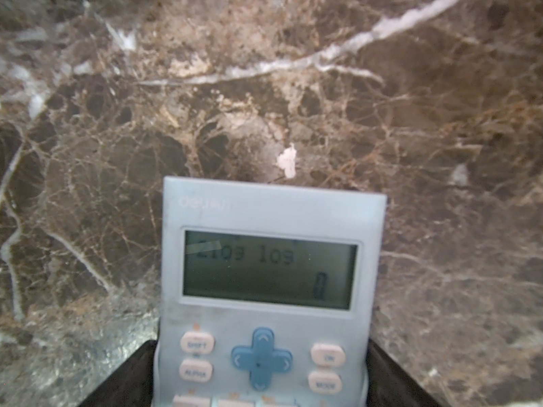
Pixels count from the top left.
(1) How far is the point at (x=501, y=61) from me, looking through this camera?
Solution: 9.2 centimetres.
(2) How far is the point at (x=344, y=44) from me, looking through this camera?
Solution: 8.9 centimetres.
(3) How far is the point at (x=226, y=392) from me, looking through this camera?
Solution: 7.8 centimetres.
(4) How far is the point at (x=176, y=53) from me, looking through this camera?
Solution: 8.6 centimetres.
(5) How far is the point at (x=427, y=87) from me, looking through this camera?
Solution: 9.2 centimetres.
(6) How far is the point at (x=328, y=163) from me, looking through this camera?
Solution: 9.3 centimetres.
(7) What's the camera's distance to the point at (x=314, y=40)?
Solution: 8.8 centimetres.
